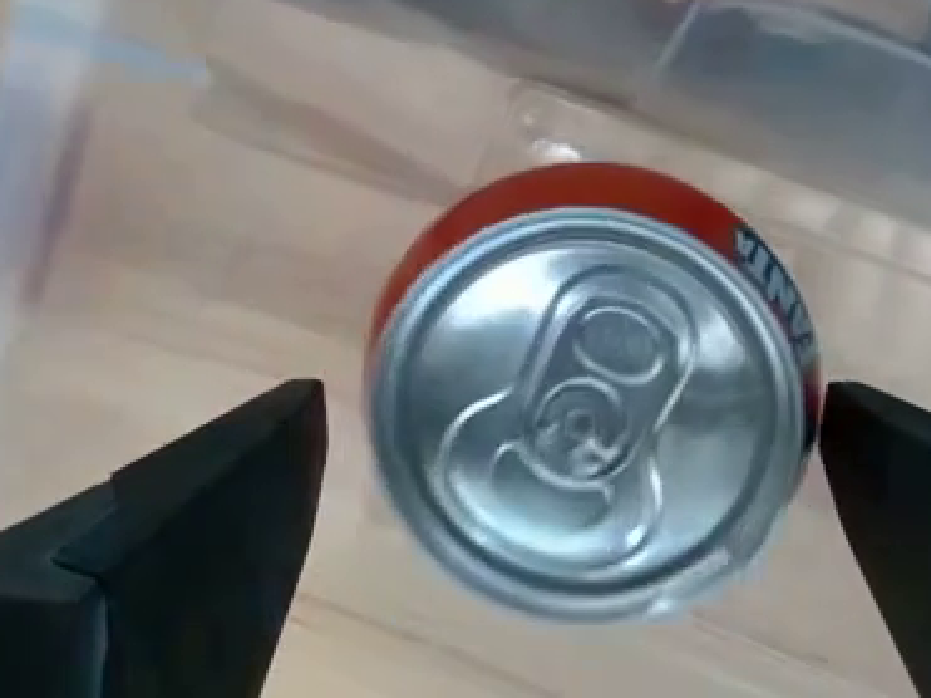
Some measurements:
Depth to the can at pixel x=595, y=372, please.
9.8cm
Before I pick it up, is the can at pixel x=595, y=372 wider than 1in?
Yes
